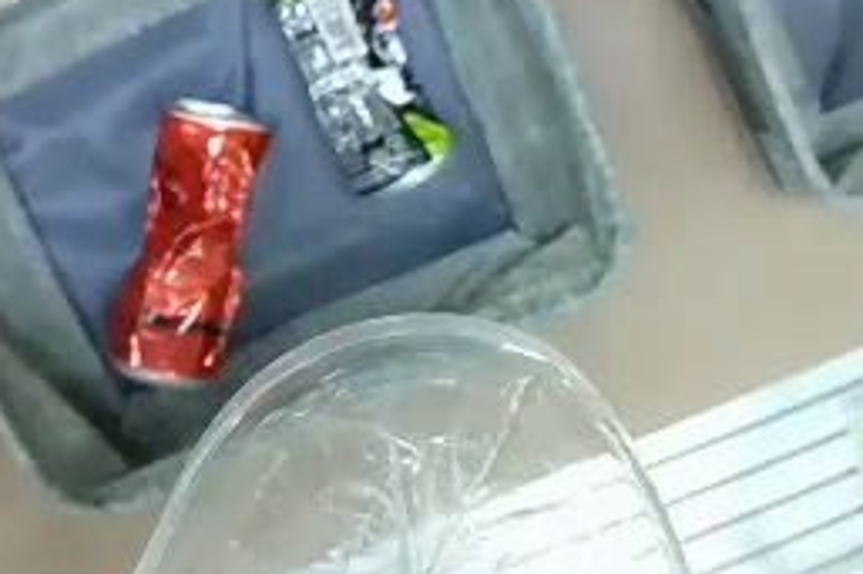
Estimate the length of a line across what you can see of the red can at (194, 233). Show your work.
Real span: about 12.5 cm
Endpoints: (158, 379), (226, 109)
Span in the image = sqrt((226 - 158)^2 + (379 - 109)^2) = 278 px
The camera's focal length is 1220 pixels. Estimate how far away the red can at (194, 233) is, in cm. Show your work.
Distance from the camera = focal length * real span / span in the image = 1220 * 12.5 / 278 = 54.9 cm
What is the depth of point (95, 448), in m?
0.57
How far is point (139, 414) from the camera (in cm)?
59.4
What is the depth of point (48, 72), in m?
0.55
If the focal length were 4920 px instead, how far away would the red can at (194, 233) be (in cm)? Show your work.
Distance from the camera = focal length * real span / span in the image = 4920 * 12.5 / 278 = 221.2 cm
